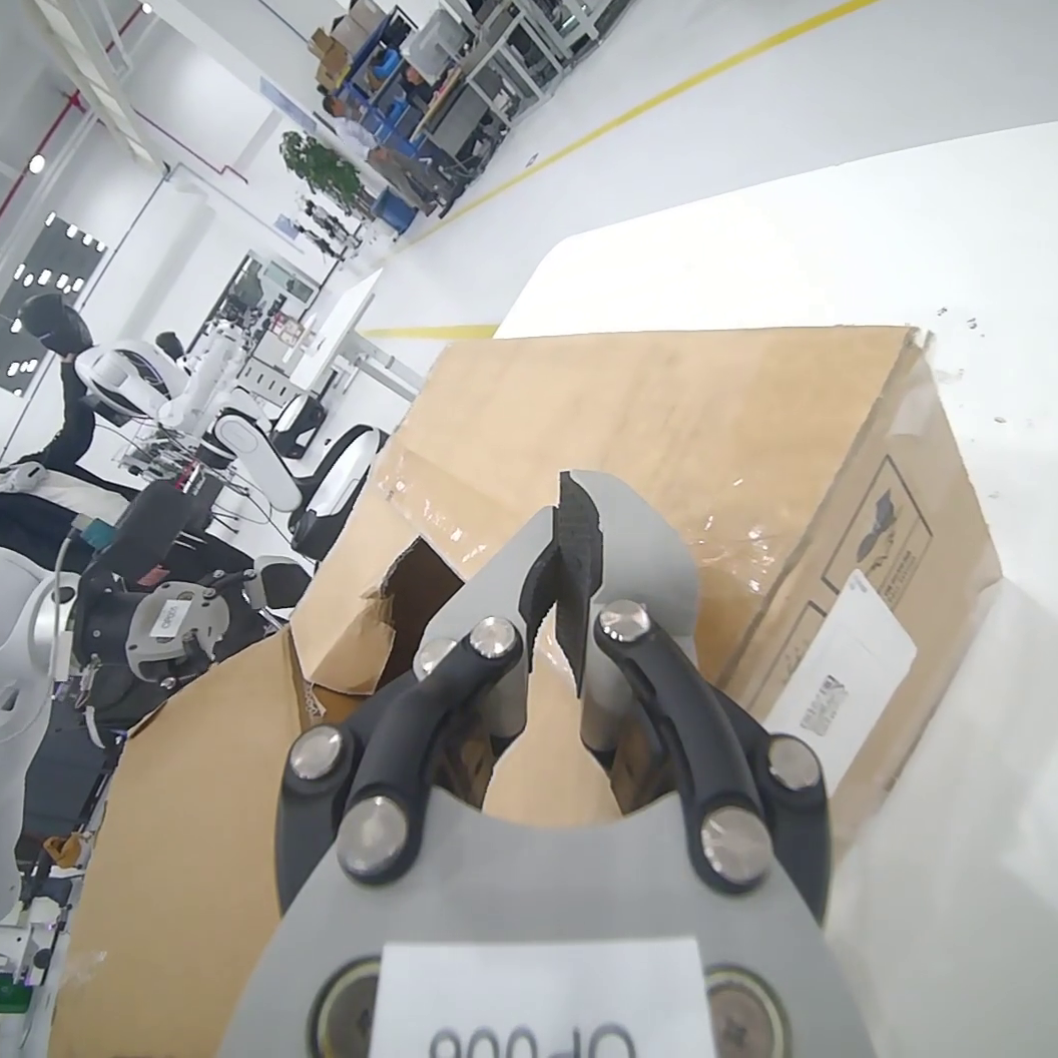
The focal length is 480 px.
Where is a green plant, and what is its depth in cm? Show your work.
Pixel: (310, 159)
Edge pixels: (281, 145), (359, 192)
Size in the image = √((359 - 281)² + (192 - 145)²) = 91 px
Physical size ≈ 96.3 cm
Depth = focal length × physical size / size in the image = 480 × 96.3 / 91 = 508.0 cm
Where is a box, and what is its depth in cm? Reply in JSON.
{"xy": [777, 417], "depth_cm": 11.9}
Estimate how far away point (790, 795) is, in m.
0.065
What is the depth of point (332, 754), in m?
0.068
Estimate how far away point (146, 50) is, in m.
4.460
